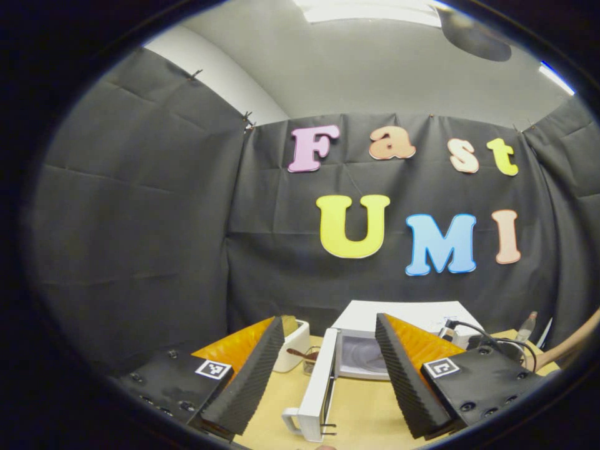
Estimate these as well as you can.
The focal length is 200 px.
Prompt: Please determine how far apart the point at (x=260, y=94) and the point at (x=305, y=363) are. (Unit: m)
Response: The point at (x=260, y=94) and the point at (x=305, y=363) sit about 3.310 m from each other.

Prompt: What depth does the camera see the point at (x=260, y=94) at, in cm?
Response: From the viewpoint of this photo, the point at (x=260, y=94) is 231.9 cm away.

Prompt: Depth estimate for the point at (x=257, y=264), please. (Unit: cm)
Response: The distance from the camera to the point at (x=257, y=264) is 98.6 cm.

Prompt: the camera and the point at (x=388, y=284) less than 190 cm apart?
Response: yes

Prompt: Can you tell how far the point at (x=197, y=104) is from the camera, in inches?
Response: The camera is separated from the point at (x=197, y=104) by 32.8 in.

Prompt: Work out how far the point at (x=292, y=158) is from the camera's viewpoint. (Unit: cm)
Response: The point at (x=292, y=158) has a depth from the camera of 111.1 cm.

